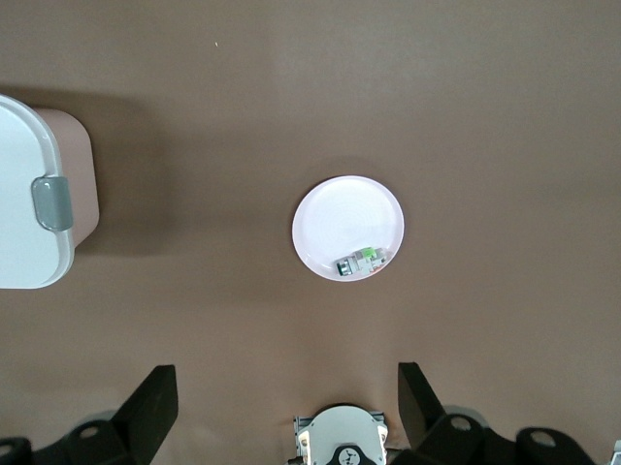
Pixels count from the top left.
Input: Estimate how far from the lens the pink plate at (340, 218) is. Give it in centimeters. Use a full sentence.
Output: Along the camera's viewing axis, the pink plate at (340, 218) is 62.3 cm out.
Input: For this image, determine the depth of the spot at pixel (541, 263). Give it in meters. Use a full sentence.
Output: The spot at pixel (541, 263) has a depth from the camera of 0.674 m.
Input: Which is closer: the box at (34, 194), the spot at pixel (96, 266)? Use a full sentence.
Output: Of the box at (34, 194) and the spot at pixel (96, 266), the one in front from the camera's view is the box at (34, 194).
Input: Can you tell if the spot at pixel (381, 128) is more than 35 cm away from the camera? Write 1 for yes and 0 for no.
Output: 1
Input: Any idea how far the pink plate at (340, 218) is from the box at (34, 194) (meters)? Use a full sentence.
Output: The actual distance between the pink plate at (340, 218) and the box at (34, 194) is close to 0.416 m.
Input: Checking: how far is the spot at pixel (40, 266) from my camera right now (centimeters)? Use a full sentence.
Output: From where the picture was taken, the spot at pixel (40, 266) is about 46.6 cm away.
